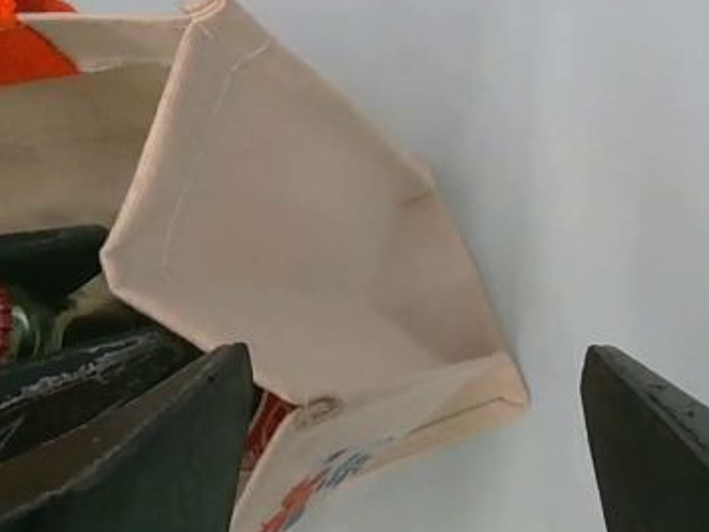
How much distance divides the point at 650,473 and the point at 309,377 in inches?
4.41

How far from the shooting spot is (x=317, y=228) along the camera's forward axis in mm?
282

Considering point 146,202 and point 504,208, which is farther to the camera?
point 504,208

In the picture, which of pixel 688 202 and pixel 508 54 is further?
pixel 508 54

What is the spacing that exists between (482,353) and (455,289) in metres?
0.037

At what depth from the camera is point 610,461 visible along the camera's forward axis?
0.127m

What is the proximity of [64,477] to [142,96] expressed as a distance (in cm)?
19.4

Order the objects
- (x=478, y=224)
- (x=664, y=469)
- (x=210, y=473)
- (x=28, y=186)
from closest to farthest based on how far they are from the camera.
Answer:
(x=664, y=469) < (x=210, y=473) < (x=28, y=186) < (x=478, y=224)

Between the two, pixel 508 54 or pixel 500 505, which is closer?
pixel 500 505

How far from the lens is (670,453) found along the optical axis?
0.096m

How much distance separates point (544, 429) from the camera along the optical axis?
39.4 centimetres

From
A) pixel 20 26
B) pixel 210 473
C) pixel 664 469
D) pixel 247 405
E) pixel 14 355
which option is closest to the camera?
pixel 664 469

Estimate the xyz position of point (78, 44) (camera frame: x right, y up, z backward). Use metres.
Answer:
(-0.077, 0.062, -0.225)

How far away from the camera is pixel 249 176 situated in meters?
0.237

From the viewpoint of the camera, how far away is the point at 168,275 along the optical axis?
0.666 feet

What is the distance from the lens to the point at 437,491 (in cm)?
40.7

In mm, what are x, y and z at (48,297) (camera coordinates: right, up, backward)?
(-76, -8, -201)

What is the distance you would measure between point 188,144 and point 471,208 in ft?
0.804

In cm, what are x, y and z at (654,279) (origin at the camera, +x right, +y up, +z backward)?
(15.4, -0.7, -38.8)

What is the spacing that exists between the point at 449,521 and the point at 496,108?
0.738 ft

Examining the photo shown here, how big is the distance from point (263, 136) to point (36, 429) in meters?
0.106

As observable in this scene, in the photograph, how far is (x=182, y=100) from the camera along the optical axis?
19.9 cm

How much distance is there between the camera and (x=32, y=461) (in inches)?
3.73
